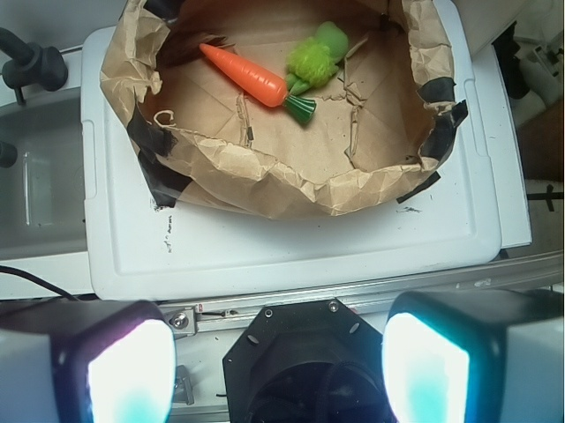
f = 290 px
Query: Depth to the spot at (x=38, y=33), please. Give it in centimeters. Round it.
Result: 29
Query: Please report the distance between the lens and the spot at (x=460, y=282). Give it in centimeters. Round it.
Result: 28
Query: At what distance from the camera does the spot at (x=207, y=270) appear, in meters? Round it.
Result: 0.28
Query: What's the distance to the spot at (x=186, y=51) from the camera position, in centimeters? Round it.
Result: 29
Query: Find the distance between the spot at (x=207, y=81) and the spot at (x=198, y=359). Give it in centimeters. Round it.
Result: 28
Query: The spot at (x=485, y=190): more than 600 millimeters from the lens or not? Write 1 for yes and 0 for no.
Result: 0
